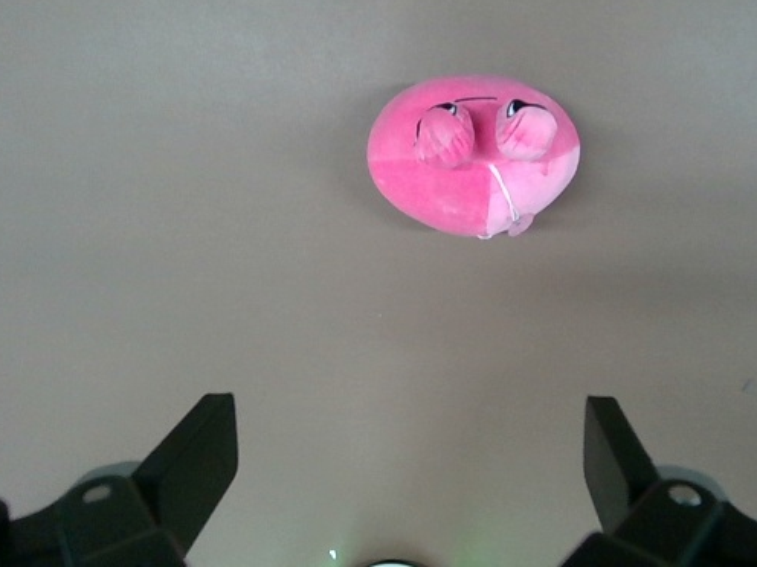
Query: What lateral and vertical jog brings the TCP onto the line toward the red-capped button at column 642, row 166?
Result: Not found
